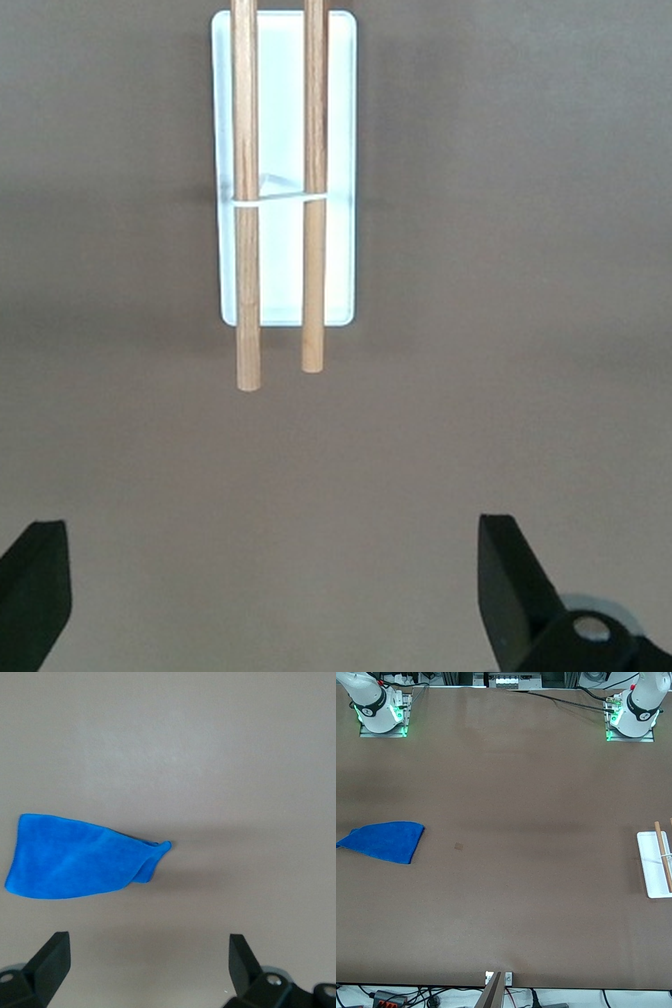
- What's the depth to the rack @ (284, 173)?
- 51.5 cm
